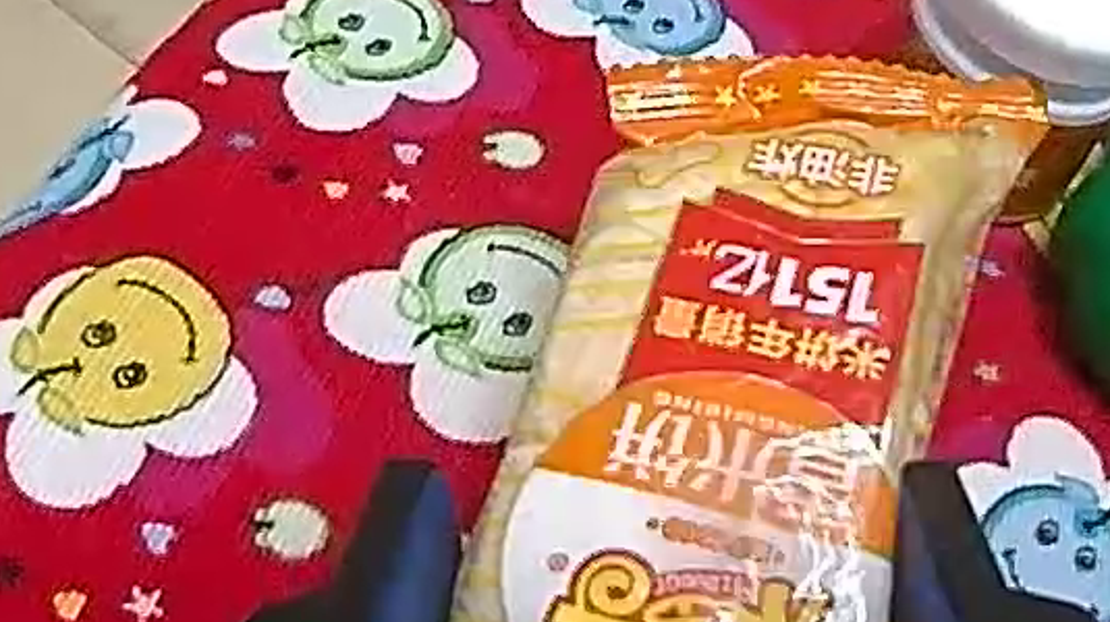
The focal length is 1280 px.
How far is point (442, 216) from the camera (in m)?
0.182
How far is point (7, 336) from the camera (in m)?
0.147
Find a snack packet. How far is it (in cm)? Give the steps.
Pixel: (723, 457)
Endpoints: (510, 442), (892, 521)
Size in pixels = sqrt((892 - 510)^2 + (521 - 442)^2) = 390 px
True size: about 3.5 cm
Depth = focal length * true size / size in pixels = 1280 * 3.5 / 390 = 11.5 cm
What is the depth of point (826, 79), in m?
0.146
